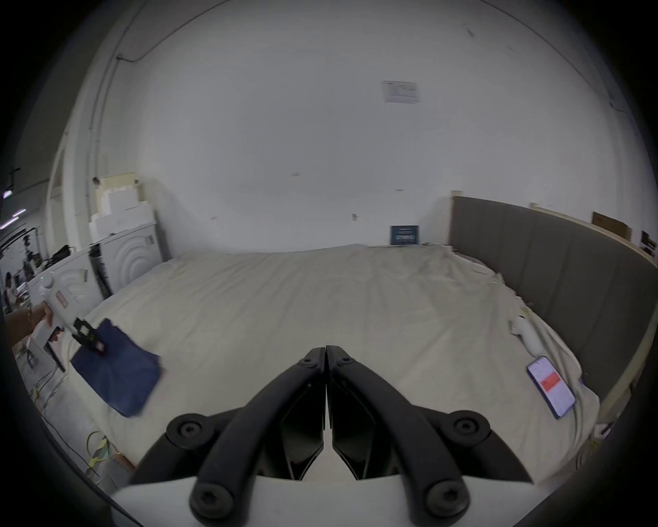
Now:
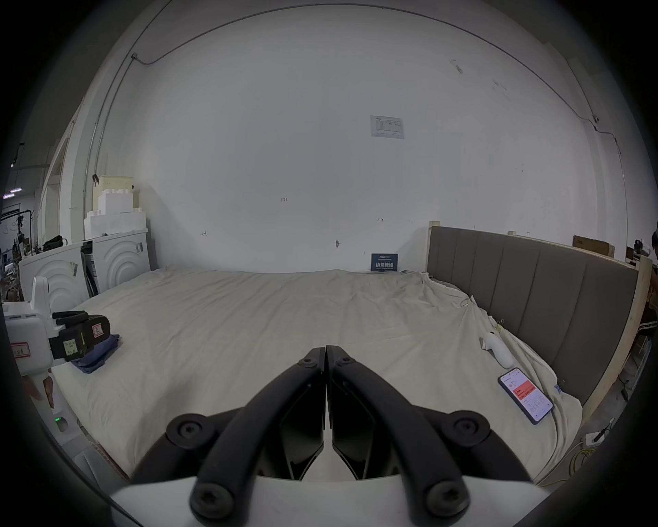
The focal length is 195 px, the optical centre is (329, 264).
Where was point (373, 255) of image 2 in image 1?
[393, 228]
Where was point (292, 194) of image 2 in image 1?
[302, 169]
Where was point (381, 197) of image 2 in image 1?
[398, 167]
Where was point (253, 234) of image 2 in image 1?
[265, 214]
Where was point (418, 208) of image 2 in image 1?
[437, 177]
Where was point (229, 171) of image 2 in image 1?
[233, 151]
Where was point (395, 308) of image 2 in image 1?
[420, 287]
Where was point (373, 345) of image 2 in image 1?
[400, 330]
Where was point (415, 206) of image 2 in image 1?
[434, 175]
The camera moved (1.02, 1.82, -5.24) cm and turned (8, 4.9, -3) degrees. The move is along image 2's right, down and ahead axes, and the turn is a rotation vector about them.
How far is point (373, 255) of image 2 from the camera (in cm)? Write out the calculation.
Match in image 1: (393, 228)
Lens distortion: small
Corrected for the turn = (393, 228) rotated by (-8, -4.9, 3) degrees = (375, 259)
Parallax in y = 259 - 255 = 4 px, too small to triangulate
Estimated depth ≈ 122.8 cm
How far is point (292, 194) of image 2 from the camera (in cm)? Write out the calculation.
Match in image 1: (302, 169)
Lens distortion: too large to triangulate
Estimated depth ≈ 116.6 cm
